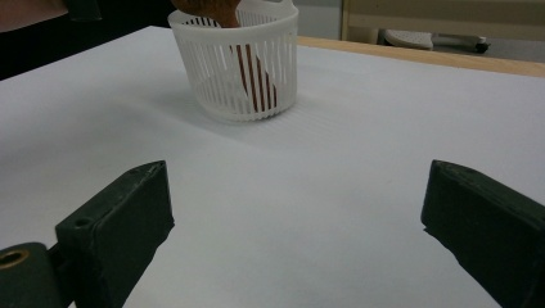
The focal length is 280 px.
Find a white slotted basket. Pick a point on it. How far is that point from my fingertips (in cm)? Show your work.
Where the fingertips would meet: at (293, 170), depth ≈ 11.2 cm
White slotted basket: at (237, 66), depth ≈ 24.6 cm
Forward = object depth - fingertip depth = 24.6 - 11.2 = 13.4 cm
Right of the fingertips ≈ -3.9 cm
Down from the fingertips ≈ -8.4 cm
Total distance = √(forward² + right² + down²) = √(13.4² + (-3.9)² + (-8.4)²) = 16.3 cm
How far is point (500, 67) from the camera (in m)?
0.354
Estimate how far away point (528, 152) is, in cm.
21.7
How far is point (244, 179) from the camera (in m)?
0.226
